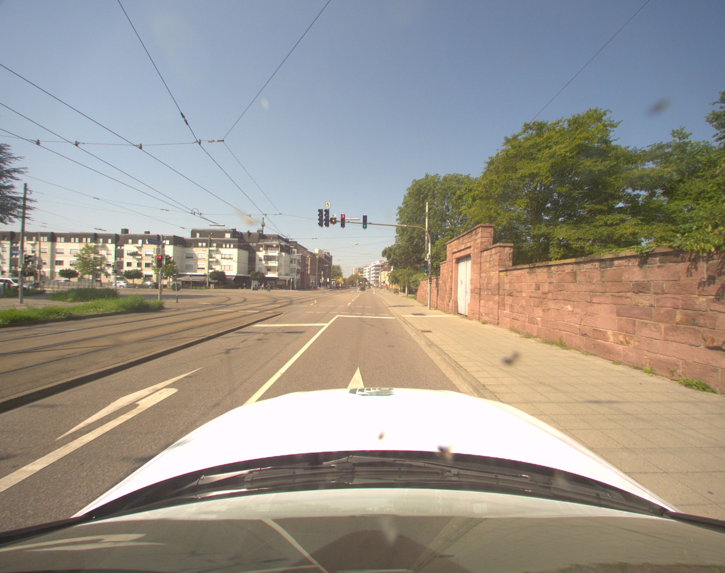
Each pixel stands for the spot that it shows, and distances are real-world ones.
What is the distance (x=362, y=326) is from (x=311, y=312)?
19.2ft

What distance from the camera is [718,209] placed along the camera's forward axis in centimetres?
309

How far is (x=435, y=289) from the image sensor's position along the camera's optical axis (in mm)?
18565

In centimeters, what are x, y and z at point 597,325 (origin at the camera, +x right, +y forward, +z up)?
(451, 532, -79)

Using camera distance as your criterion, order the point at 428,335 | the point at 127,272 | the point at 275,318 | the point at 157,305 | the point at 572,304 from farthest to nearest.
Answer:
the point at 127,272
the point at 157,305
the point at 275,318
the point at 428,335
the point at 572,304

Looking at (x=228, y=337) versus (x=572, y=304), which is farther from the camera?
(x=228, y=337)

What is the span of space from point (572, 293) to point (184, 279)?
7635cm

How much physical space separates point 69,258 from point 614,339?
96.8 m

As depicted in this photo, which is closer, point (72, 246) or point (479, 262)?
point (479, 262)

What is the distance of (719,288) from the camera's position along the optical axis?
3.46 metres

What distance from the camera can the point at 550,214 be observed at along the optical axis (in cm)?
1459

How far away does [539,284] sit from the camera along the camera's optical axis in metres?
7.11

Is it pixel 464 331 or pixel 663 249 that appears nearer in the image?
pixel 663 249

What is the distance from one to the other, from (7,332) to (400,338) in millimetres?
11604

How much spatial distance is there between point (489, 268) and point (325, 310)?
9.50 m

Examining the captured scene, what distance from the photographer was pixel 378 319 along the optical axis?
12397 millimetres

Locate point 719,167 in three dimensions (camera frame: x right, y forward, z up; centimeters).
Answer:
(381, 294, 125)

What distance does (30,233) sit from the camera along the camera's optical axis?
98.2ft

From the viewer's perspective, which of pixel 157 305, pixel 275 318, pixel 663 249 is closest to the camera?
pixel 663 249

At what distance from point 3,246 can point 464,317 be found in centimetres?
10610

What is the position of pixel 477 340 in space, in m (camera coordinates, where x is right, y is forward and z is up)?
(2.81, 6.94, -1.40)

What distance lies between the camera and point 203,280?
6531 cm

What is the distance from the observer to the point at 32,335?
7.56m
